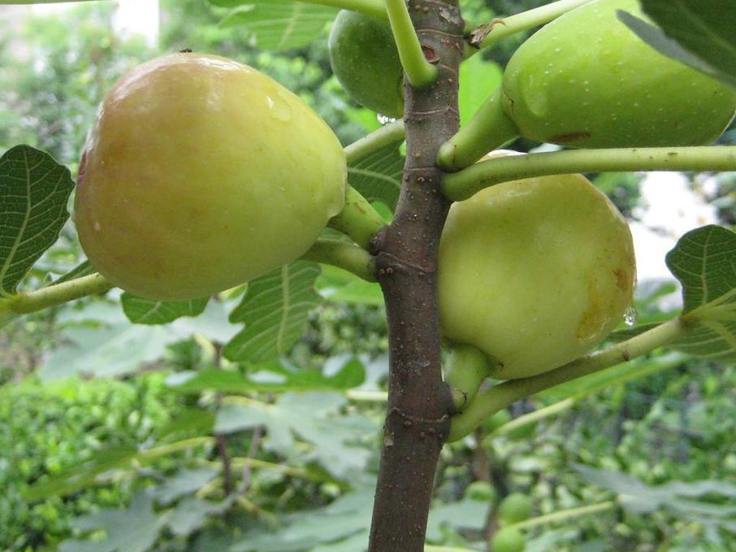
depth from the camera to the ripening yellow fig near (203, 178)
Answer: Its depth is about 210 mm.
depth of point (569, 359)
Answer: Its depth is about 245 mm.
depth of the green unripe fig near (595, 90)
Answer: Its depth is about 223 mm.
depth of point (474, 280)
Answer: Its depth is about 234 mm.
